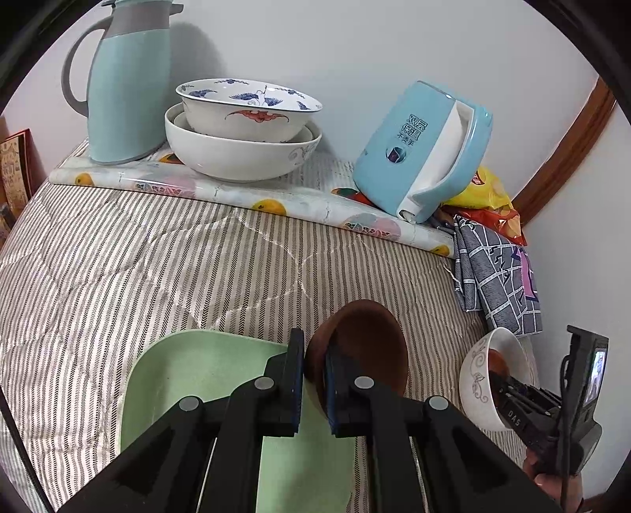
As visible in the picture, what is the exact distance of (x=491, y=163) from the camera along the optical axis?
1.297 ft

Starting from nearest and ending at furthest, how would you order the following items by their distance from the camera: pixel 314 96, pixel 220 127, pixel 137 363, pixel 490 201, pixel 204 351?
pixel 137 363
pixel 204 351
pixel 220 127
pixel 314 96
pixel 490 201

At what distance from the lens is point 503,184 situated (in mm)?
440

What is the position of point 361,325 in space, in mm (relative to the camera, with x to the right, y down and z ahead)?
(27, 27, 126)

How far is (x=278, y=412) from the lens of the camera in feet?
0.223

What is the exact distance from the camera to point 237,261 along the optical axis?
0.709 ft

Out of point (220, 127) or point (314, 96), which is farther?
point (314, 96)

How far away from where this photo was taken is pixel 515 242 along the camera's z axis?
0.325m

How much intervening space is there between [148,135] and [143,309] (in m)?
0.237

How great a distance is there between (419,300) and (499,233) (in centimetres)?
25.3

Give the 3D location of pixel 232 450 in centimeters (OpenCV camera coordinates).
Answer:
(-2.0, 4.5, 4.8)

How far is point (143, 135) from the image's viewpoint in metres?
0.222

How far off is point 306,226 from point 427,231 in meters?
0.169

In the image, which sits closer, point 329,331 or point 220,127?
point 329,331

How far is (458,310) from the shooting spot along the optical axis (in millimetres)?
289

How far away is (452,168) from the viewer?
21.0cm

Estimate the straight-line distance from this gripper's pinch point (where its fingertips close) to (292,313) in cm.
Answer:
7.9

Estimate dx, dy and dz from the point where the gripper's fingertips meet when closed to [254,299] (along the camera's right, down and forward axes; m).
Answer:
(-0.048, -0.013, 0.072)

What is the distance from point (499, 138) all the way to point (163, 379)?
0.648m

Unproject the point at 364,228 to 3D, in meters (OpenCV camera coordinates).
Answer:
(0.063, -0.054, 0.280)

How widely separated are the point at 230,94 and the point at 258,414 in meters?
0.379

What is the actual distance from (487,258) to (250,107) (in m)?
0.335

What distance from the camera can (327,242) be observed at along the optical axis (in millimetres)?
267

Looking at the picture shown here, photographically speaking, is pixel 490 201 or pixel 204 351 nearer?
pixel 204 351

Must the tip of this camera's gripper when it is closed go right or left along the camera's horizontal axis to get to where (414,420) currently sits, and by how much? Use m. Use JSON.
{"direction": "right", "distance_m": 0.033}

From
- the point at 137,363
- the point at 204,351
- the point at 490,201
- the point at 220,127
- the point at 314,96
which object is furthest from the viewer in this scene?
the point at 490,201

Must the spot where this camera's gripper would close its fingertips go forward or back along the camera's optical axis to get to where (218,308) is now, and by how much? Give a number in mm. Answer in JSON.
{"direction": "forward", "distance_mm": 57}
